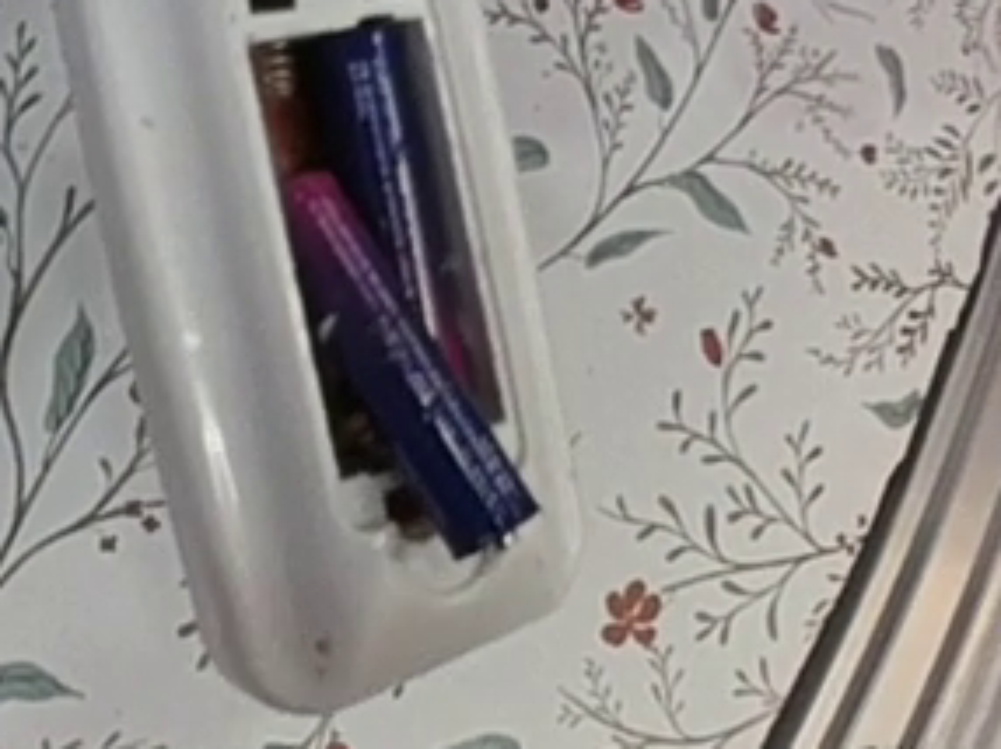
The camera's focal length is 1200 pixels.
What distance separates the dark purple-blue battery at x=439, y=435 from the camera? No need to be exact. 5 inches
